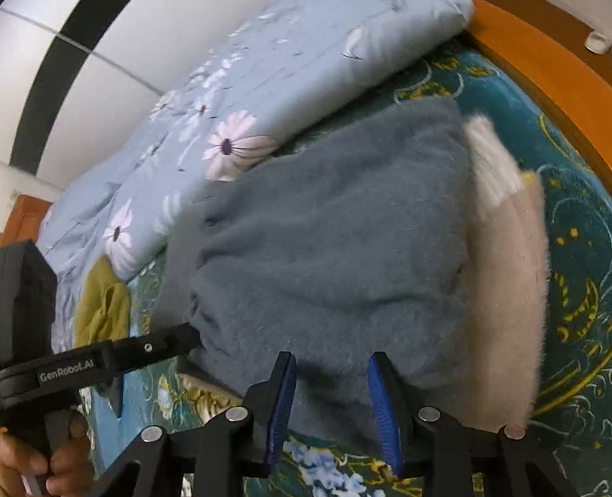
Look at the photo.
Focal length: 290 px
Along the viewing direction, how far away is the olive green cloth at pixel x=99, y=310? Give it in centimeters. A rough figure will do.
Around 63 centimeters.
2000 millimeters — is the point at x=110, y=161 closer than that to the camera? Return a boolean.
True
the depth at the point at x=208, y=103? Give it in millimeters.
584 millimeters from the camera.
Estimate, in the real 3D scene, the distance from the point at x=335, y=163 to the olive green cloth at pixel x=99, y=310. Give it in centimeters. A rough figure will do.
Straight line: 77 centimeters.
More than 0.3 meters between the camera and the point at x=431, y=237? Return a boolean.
False
